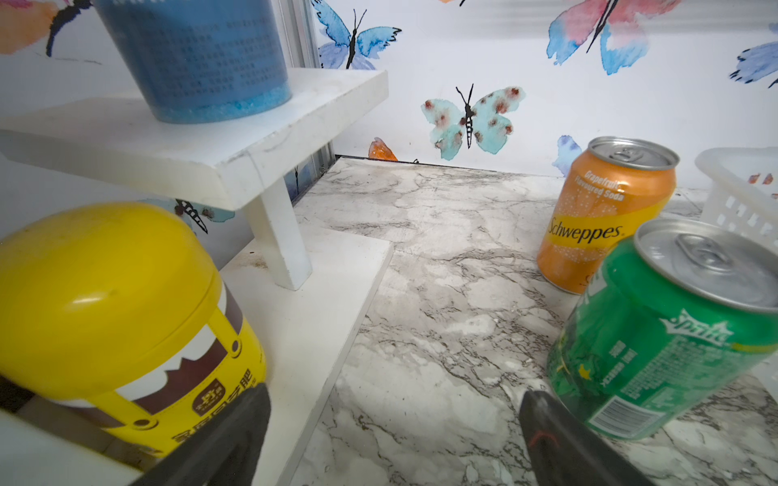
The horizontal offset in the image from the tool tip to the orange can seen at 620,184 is 153 millimetres to the right.
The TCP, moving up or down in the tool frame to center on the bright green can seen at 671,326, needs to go 12 millimetres up.
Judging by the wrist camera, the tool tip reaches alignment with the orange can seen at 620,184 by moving up.
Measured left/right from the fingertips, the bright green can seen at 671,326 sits 112 millimetres to the right.
